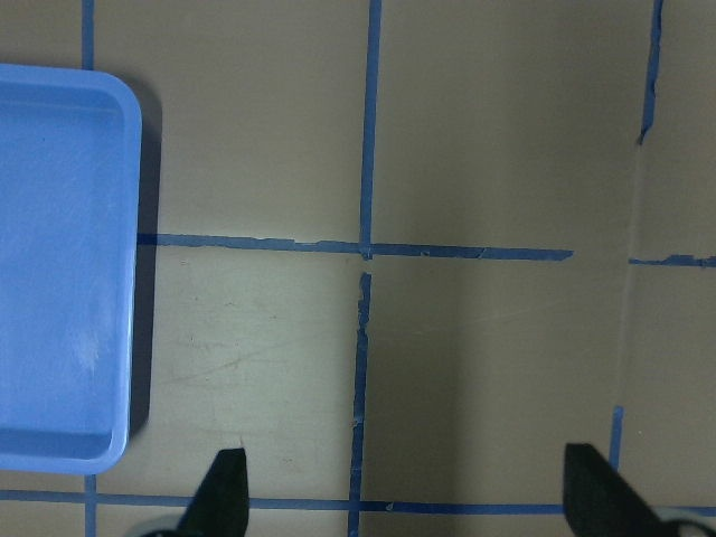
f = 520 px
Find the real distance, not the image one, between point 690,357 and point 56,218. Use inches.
22.8 in
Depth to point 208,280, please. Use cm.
45.5 cm
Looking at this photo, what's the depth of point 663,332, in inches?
18.7 in
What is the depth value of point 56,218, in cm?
44.3 cm
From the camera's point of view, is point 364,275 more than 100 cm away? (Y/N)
N
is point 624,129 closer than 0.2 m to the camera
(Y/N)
N
